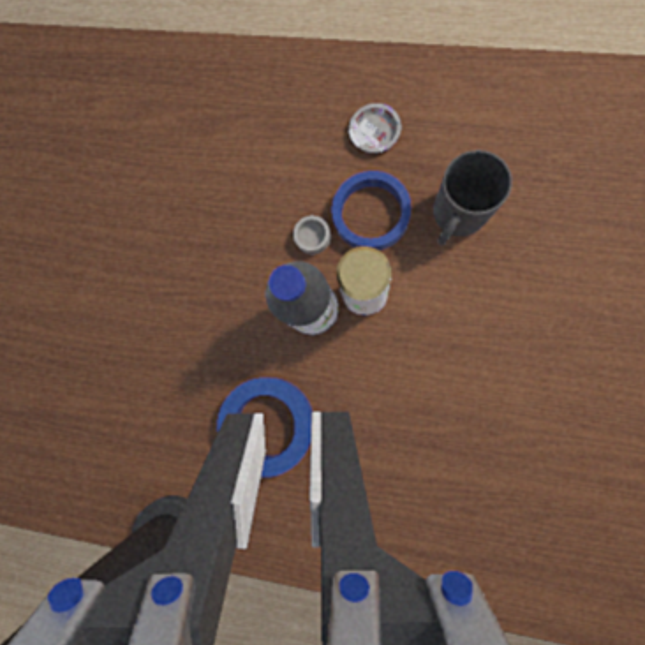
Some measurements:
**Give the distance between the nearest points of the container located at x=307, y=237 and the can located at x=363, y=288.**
5.2cm

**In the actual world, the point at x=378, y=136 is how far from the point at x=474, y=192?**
14.4cm

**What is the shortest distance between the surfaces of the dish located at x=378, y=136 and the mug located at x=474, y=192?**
8.5cm

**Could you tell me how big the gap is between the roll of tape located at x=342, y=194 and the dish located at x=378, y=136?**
3.0cm

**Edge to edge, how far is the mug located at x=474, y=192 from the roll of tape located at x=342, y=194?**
2.9cm

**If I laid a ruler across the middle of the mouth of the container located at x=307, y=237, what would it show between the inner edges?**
3.7cm

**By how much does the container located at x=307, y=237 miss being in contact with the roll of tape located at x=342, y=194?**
1.0cm

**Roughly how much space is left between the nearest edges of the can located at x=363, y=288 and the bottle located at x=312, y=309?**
1.0cm

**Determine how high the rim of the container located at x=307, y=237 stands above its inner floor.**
1.7cm

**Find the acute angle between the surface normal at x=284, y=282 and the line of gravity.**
0°

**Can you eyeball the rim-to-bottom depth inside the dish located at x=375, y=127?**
1.1cm

